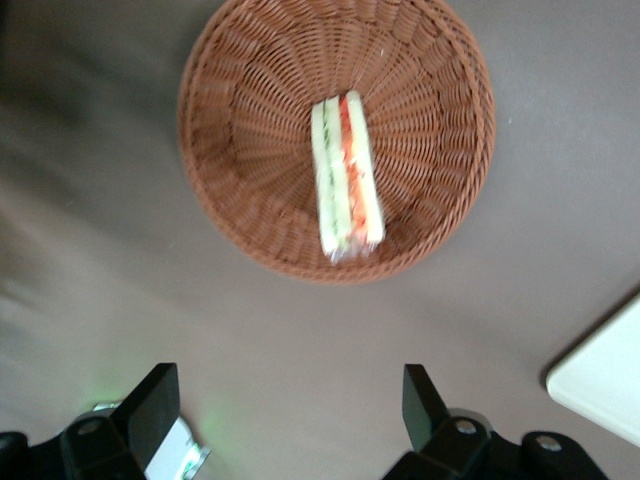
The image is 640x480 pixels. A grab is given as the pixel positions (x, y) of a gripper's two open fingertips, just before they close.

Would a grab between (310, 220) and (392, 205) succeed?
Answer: Yes

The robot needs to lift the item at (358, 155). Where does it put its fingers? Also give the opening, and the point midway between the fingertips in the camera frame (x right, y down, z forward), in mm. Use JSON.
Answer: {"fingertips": [[308, 214], [387, 191]], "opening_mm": 73, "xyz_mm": [21, -37, 341]}

